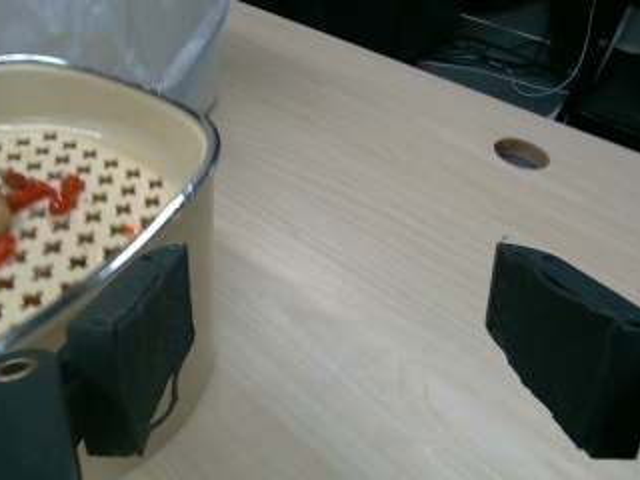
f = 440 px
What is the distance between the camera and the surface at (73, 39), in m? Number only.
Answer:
0.24
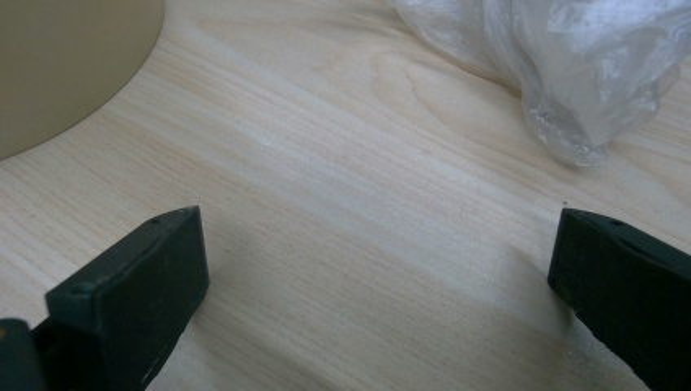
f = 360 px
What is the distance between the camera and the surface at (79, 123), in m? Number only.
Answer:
0.12
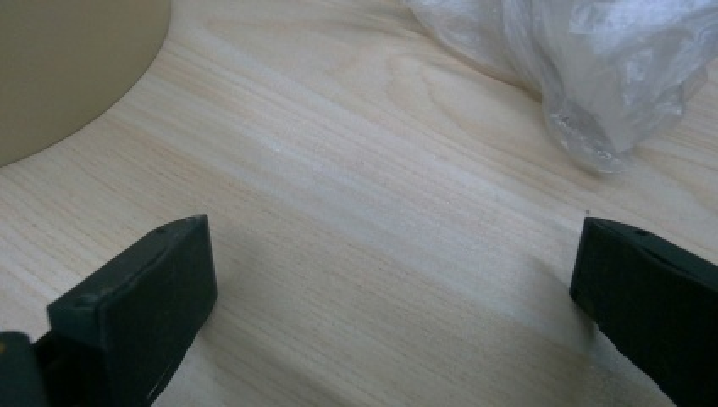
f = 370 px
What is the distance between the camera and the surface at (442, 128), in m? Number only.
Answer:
0.12
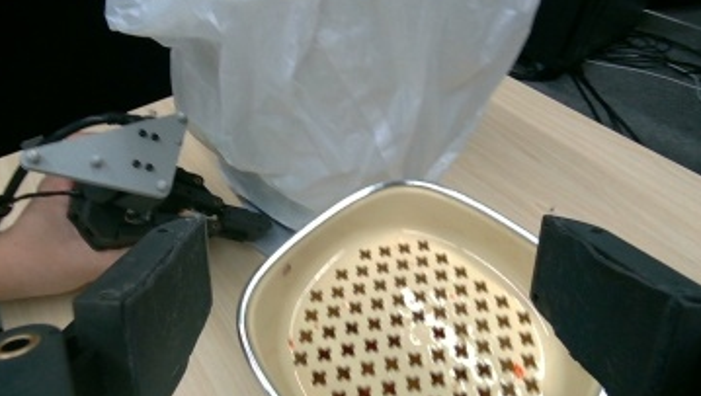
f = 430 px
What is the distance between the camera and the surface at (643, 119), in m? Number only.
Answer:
1.60
